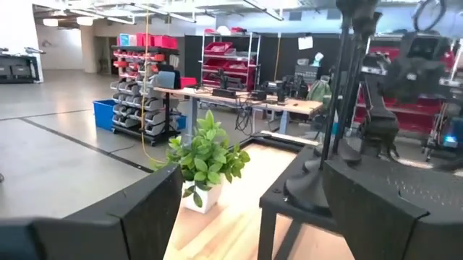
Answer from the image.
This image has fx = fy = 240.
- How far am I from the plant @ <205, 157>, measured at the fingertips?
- 262 millimetres
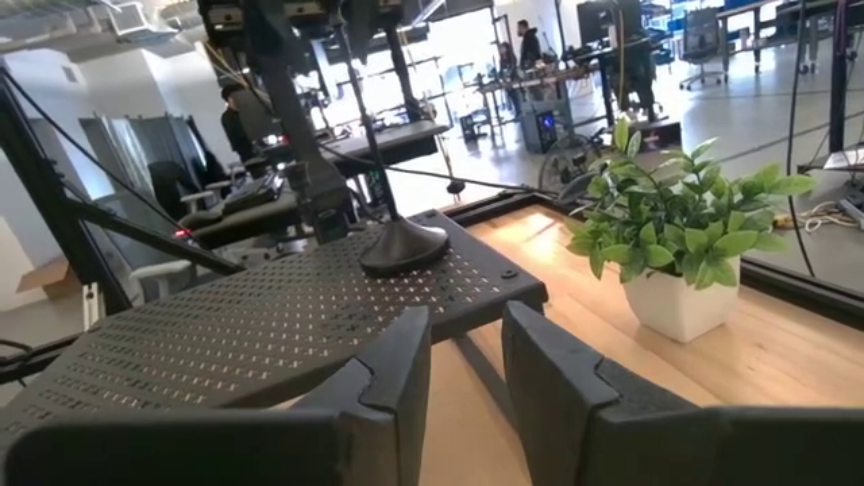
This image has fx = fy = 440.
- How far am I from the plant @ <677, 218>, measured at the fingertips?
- 280 millimetres
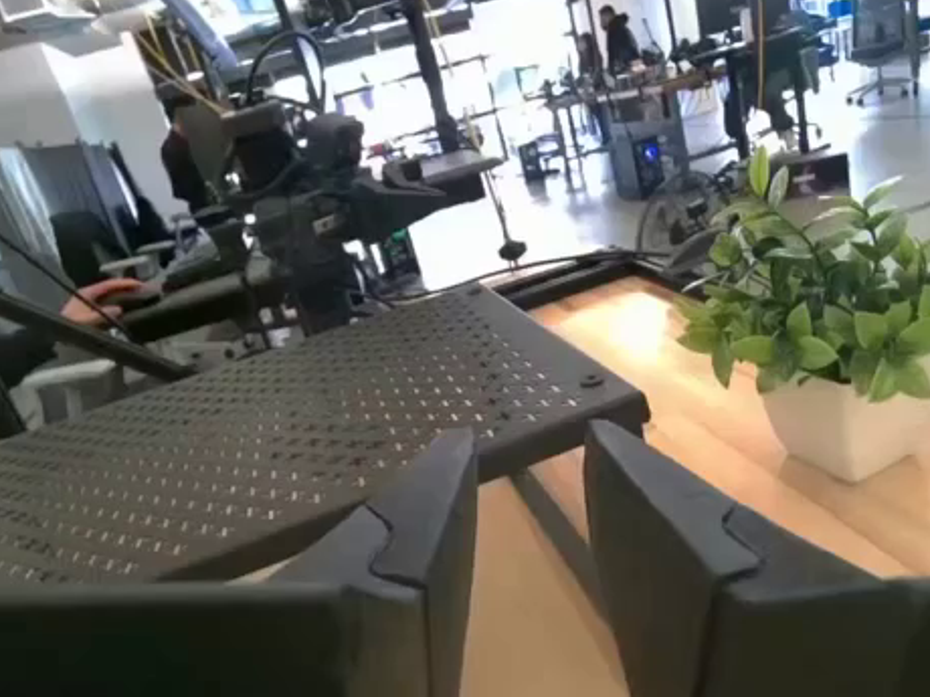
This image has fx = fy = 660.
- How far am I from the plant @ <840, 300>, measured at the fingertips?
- 279 millimetres
